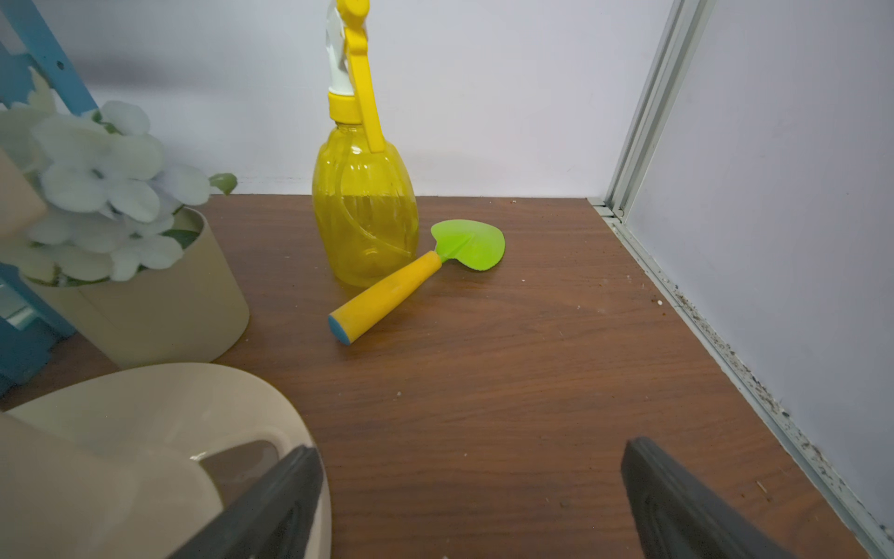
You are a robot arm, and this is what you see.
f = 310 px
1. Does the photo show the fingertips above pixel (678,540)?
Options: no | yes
yes
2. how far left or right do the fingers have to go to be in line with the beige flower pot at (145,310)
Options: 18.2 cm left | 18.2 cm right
18.2 cm left
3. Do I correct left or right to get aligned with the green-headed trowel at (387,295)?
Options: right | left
left
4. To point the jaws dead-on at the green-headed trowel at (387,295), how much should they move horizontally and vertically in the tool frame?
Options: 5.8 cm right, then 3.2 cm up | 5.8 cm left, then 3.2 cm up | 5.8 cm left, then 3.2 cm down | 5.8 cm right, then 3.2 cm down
5.8 cm left, then 3.2 cm down
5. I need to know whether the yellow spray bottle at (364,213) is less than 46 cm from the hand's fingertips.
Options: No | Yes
Yes
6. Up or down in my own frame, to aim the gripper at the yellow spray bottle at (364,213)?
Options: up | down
up
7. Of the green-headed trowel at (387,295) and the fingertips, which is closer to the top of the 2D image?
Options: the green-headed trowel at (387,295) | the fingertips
the green-headed trowel at (387,295)
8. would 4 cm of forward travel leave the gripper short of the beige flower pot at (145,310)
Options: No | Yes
Yes
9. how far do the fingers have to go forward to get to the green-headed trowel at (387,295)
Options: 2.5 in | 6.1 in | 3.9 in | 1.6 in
6.1 in
